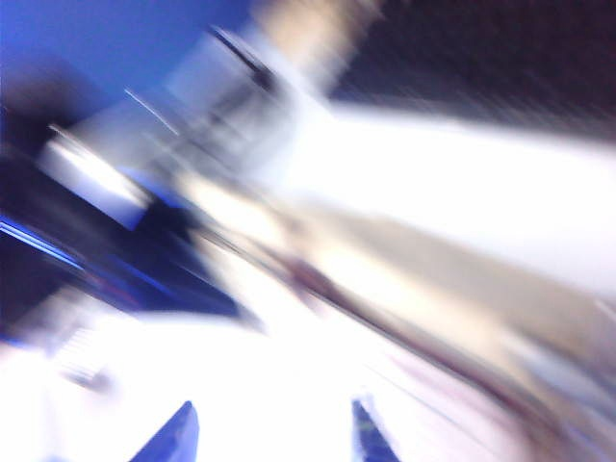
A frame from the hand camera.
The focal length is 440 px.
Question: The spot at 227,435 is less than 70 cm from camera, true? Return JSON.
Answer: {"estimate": true}

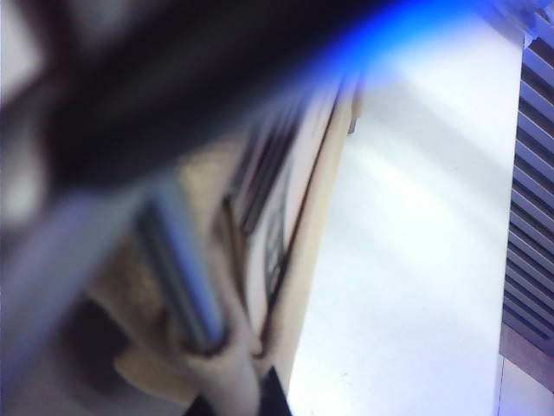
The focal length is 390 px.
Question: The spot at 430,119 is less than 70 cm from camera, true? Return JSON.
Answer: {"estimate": true}

